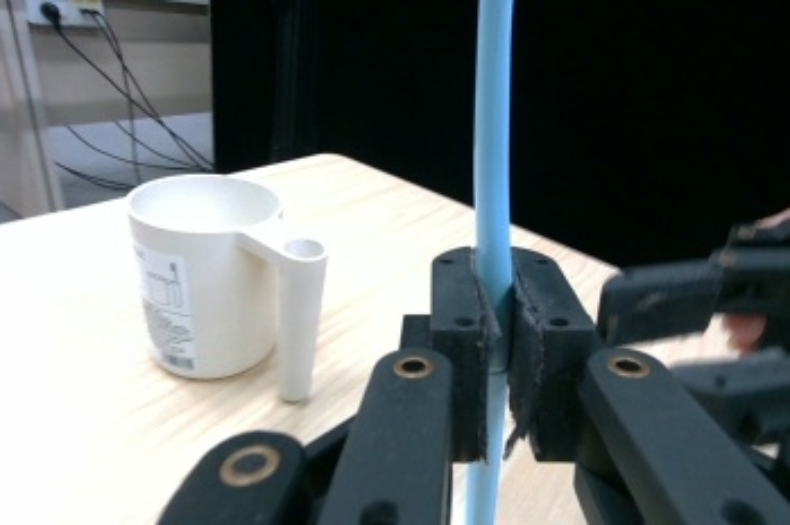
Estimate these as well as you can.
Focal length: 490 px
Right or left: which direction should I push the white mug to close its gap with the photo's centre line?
right
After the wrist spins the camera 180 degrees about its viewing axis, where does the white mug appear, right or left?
right
